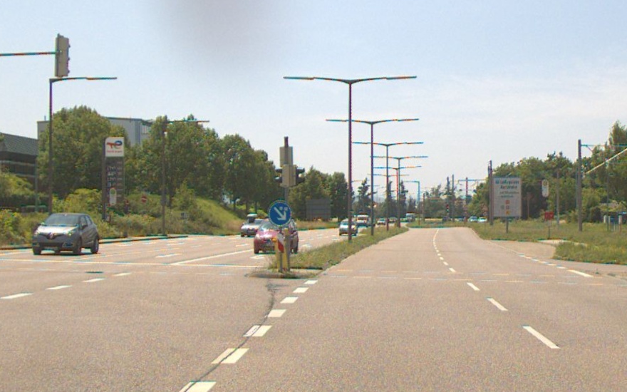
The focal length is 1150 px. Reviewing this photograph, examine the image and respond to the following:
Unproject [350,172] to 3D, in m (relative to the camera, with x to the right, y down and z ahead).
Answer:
(2.04, -1.25, 64.05)

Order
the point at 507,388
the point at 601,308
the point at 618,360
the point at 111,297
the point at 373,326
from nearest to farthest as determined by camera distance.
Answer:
1. the point at 507,388
2. the point at 618,360
3. the point at 373,326
4. the point at 601,308
5. the point at 111,297

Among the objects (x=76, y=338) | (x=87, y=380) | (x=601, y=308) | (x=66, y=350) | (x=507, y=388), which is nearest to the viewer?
(x=507, y=388)

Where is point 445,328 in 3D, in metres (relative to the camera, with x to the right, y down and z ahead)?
(1.88, 1.81, 16.29)

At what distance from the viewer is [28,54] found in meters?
35.2

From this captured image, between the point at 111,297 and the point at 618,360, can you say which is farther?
the point at 111,297

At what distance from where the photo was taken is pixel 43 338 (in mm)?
14998

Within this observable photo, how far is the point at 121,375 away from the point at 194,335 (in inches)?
157

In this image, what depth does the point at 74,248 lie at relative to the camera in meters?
45.5

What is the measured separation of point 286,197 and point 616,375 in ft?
75.1

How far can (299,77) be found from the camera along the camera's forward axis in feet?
211

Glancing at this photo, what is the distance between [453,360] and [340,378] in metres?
1.87

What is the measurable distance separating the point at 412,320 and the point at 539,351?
4.55m

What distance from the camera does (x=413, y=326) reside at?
55.5ft

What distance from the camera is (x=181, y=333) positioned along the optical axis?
15763 mm

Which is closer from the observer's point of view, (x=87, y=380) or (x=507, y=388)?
(x=507, y=388)

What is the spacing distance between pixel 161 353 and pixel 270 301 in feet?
27.5

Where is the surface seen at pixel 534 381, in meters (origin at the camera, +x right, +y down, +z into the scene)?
(2.13, 1.70, 10.91)

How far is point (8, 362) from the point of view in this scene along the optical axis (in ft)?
41.4

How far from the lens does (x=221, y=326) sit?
55.2 ft

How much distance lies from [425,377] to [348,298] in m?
11.3

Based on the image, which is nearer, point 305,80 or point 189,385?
point 189,385

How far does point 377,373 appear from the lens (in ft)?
38.0
